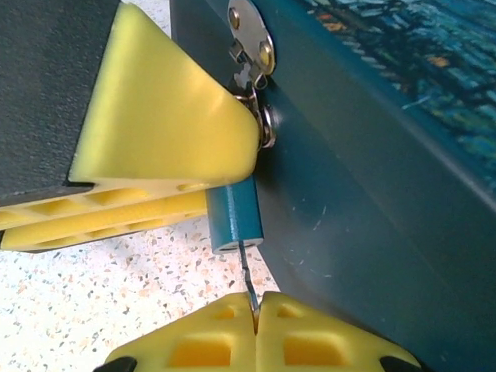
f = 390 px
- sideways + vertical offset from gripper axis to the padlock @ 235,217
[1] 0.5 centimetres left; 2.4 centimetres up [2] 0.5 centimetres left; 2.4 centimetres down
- [1]
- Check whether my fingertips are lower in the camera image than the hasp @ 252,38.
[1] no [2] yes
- [2]
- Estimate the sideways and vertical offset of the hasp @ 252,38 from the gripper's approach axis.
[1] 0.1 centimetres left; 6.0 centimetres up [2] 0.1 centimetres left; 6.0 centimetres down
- [1]
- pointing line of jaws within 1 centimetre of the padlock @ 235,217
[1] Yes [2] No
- [2]
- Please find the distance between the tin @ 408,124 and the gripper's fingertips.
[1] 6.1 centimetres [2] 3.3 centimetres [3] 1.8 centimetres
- [1]
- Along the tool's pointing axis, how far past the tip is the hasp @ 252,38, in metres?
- 0.022 metres
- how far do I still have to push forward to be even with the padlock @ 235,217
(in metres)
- 0.005 metres
